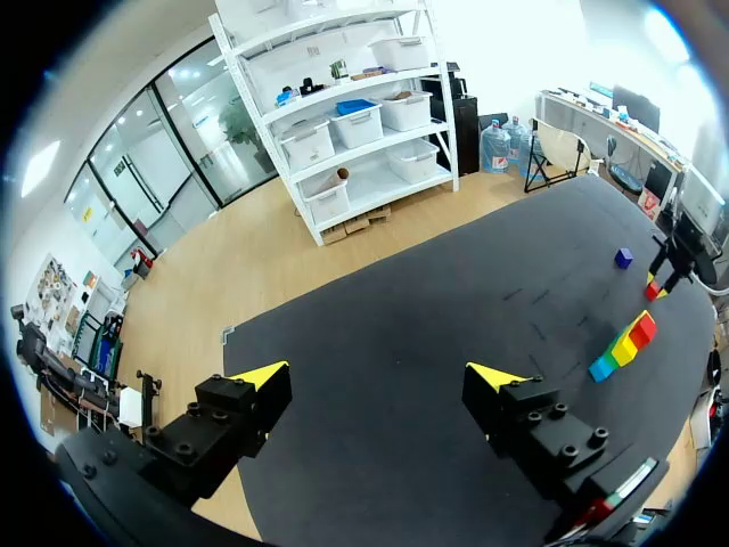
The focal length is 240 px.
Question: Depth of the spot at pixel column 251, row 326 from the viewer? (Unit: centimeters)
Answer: 42.8 centimeters.

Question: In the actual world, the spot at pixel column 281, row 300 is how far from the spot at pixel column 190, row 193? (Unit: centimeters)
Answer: 236.2 centimeters.

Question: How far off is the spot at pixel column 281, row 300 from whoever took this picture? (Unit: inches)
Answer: 55.9 inches.

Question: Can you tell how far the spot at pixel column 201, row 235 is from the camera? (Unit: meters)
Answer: 2.316 meters.

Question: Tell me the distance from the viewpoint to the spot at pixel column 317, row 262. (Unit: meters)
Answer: 1.548 meters.

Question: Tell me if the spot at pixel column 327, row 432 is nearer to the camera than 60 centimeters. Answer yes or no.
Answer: Yes.

